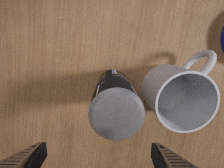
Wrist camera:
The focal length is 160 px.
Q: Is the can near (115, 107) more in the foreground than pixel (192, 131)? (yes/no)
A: yes
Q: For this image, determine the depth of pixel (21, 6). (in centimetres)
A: Roughly 24 centimetres.
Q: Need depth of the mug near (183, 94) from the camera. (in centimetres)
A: 28 centimetres.
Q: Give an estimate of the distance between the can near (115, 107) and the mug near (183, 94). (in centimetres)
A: roughly 18 centimetres
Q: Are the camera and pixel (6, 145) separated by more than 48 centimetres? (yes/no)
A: no
